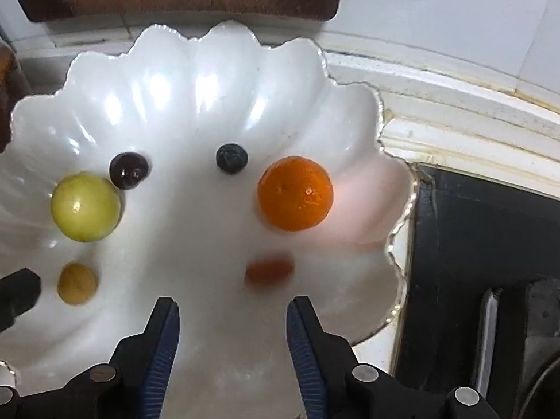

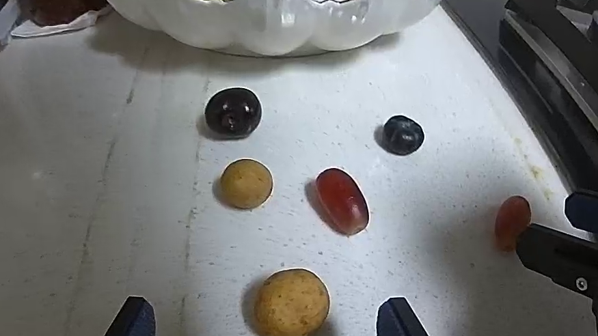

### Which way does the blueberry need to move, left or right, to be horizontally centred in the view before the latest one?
right

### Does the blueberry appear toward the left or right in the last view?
right

